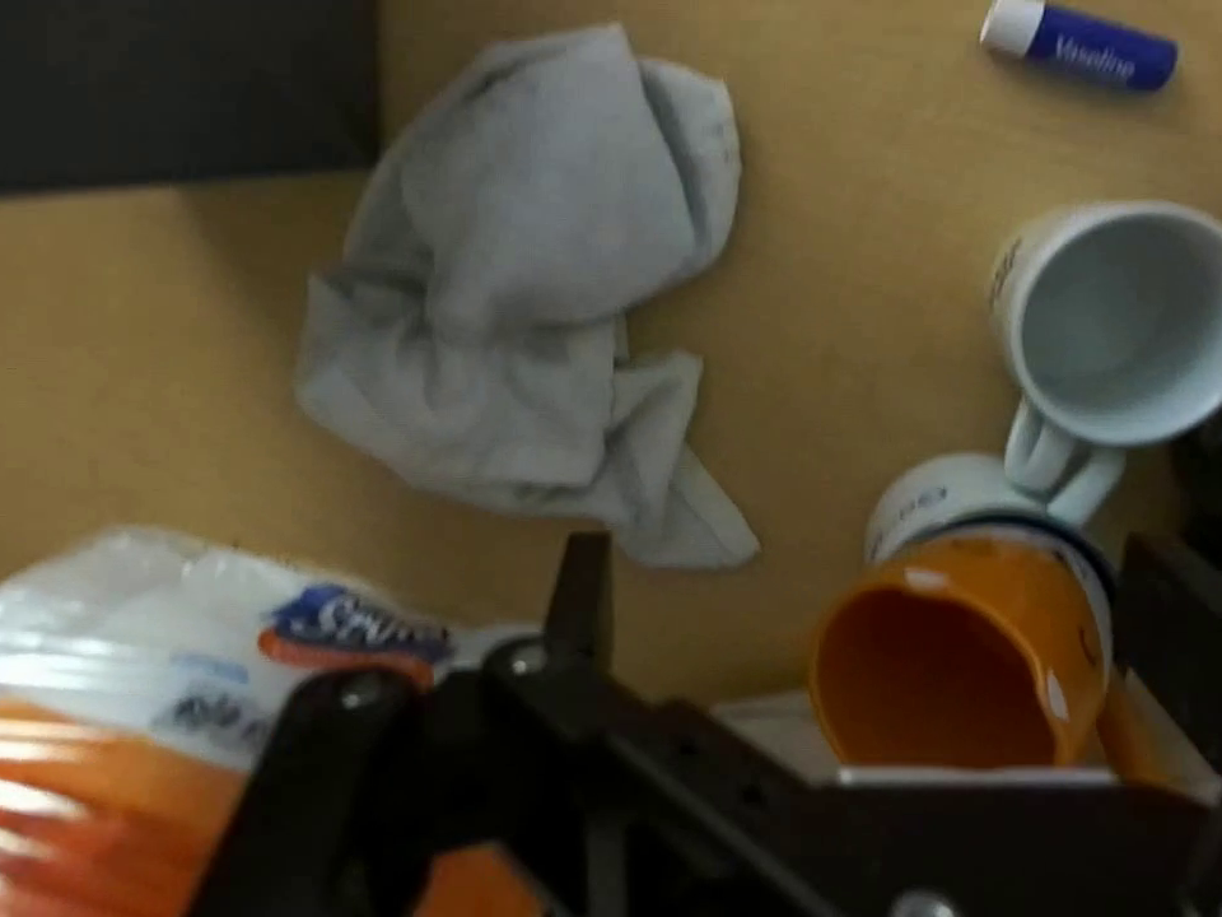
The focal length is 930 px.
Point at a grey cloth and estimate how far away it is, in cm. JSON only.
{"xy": [545, 208], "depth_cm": 33.4}
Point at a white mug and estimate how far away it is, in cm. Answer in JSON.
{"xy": [1128, 310], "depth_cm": 37.4}
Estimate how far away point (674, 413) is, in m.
0.397
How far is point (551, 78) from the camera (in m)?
0.346
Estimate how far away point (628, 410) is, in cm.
39.5
